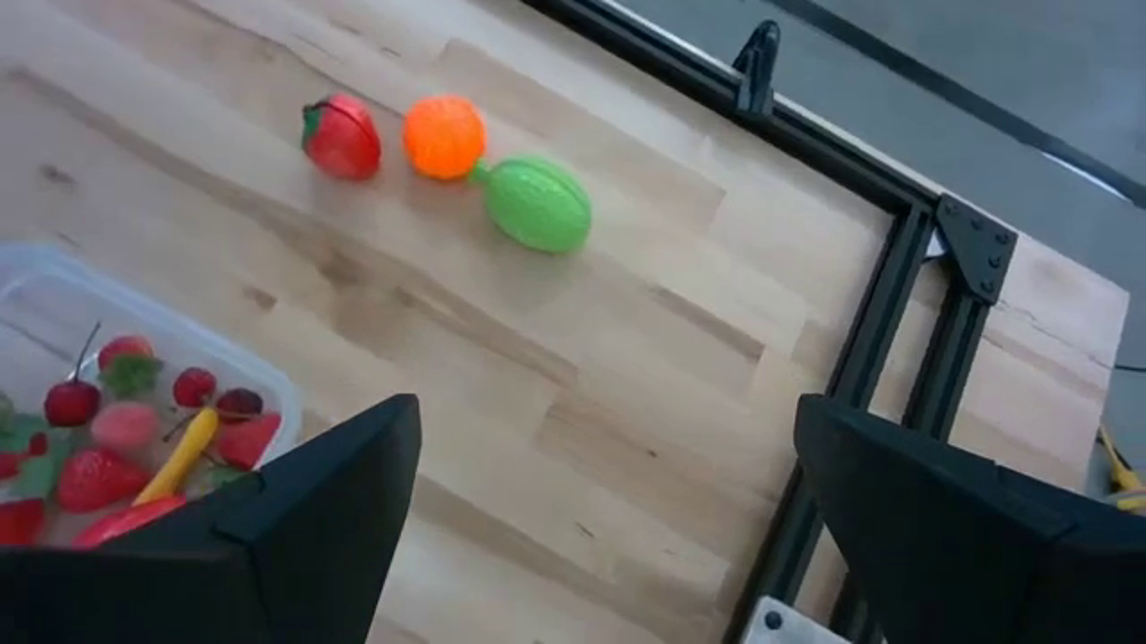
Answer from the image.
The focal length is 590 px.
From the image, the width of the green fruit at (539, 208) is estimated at fifty-nine millimetres.
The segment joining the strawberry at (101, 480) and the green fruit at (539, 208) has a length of two hundred sixty-six millimetres.
